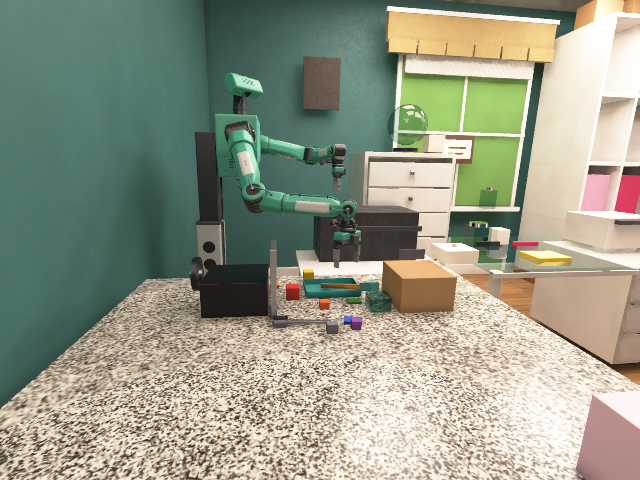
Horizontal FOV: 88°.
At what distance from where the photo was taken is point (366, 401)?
0.734m

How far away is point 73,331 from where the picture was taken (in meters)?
1.140

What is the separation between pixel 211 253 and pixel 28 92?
1021mm

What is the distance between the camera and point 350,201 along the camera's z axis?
1226mm

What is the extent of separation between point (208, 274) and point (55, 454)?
65.1cm

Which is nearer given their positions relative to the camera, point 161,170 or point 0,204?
point 0,204

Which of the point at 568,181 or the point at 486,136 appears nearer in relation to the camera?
the point at 568,181

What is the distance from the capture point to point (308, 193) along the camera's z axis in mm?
3786

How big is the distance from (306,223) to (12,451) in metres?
3.339

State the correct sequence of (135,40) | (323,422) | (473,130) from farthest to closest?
1. (473,130)
2. (135,40)
3. (323,422)

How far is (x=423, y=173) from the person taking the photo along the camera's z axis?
2321 millimetres

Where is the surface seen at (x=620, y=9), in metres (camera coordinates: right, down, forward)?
(2.823, -2.165, 3.135)

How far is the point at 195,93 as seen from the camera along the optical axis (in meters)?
2.895

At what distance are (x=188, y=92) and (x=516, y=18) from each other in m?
3.283

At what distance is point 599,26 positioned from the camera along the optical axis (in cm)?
301.7

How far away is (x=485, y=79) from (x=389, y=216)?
2631mm

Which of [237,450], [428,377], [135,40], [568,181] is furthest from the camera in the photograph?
[568,181]

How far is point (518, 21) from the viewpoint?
3376mm

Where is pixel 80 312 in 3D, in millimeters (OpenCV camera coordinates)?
(-848, 257, 1181)

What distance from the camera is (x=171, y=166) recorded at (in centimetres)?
221.7

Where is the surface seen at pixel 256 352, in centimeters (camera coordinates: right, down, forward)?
(-17.4, 30.9, 91.6)

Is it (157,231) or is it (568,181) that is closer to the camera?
(157,231)

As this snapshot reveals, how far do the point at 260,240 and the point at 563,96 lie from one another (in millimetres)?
3517
